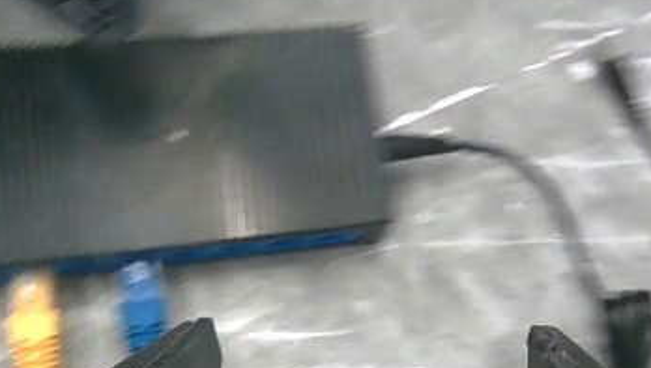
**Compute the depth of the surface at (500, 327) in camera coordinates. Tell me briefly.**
Somewhere near 265 millimetres.

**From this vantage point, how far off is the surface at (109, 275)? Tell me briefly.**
Roughly 255 millimetres from the viewpoint.

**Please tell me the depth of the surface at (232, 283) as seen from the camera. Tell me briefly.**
About 260 millimetres.

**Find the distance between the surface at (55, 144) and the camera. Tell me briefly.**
That's 239 millimetres.

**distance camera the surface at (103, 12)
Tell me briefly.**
Its depth is about 201 millimetres.

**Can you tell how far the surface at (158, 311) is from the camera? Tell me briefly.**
240 millimetres or so.

